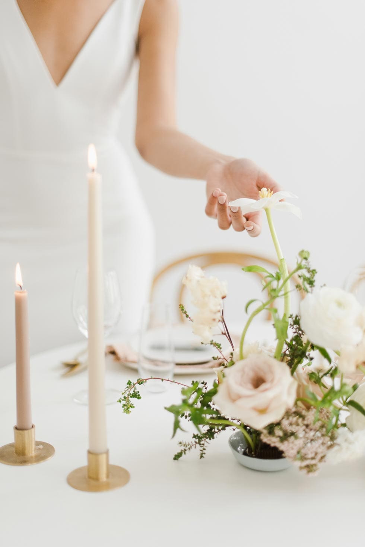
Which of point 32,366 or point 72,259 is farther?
point 72,259

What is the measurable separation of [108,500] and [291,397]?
251mm

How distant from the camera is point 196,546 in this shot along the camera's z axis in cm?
59

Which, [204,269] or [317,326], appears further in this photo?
[204,269]

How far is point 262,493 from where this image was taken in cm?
69

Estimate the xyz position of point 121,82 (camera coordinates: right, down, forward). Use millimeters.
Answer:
(-179, -561, 1732)

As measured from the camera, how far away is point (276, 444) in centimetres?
63

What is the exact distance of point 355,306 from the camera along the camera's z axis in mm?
585

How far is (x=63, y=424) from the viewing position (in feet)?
2.96

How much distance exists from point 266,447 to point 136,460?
17cm

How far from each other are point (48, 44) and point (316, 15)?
194 centimetres

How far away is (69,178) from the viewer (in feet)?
5.72

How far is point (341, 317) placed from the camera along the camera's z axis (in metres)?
0.58

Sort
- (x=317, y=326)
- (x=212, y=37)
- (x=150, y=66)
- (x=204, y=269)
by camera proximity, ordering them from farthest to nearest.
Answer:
(x=212, y=37), (x=204, y=269), (x=150, y=66), (x=317, y=326)

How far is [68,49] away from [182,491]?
1.36 metres

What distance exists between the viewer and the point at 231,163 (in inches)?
43.4

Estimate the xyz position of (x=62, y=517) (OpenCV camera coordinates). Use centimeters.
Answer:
(-13, 26, 64)

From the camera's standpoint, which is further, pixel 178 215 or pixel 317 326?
pixel 178 215

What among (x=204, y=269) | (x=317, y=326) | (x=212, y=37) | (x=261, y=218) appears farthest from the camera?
(x=212, y=37)

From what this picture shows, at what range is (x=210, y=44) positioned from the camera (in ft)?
10.2

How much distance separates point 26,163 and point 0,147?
0.27ft

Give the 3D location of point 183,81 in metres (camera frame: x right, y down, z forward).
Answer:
(0.00, -1.02, 3.13)

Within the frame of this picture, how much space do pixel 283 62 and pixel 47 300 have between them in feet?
6.74
